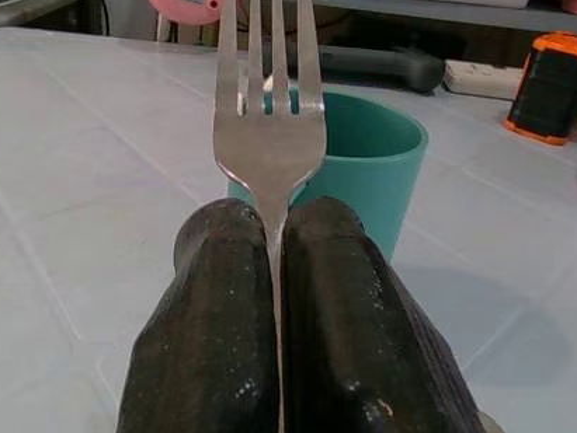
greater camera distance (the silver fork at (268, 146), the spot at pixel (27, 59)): The spot at pixel (27, 59).
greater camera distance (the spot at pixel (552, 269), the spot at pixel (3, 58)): The spot at pixel (3, 58).
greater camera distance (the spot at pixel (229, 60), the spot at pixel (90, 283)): The spot at pixel (90, 283).
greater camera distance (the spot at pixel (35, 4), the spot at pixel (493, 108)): The spot at pixel (35, 4).
